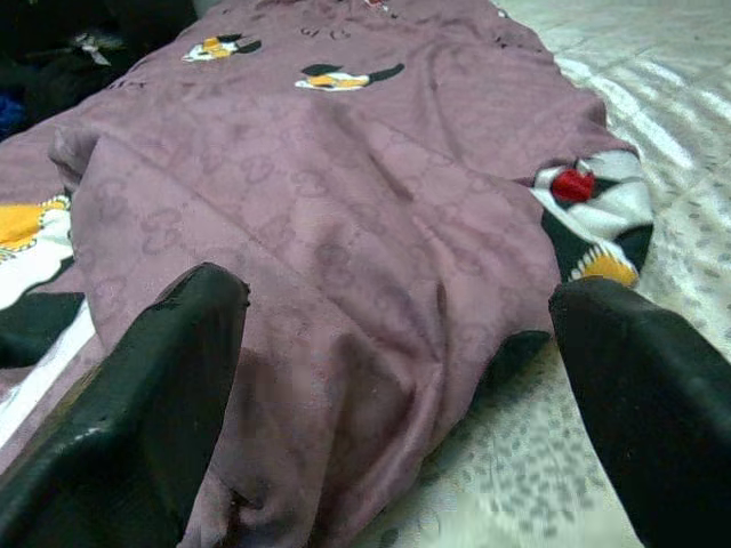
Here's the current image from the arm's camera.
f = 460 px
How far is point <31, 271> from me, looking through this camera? about 11.5 in
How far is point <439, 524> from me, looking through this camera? about 6.6 in
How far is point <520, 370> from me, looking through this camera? about 8.7 in
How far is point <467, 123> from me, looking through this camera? about 16.1 in
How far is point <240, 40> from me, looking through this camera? about 32.3 in
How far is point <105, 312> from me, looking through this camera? about 5.3 in
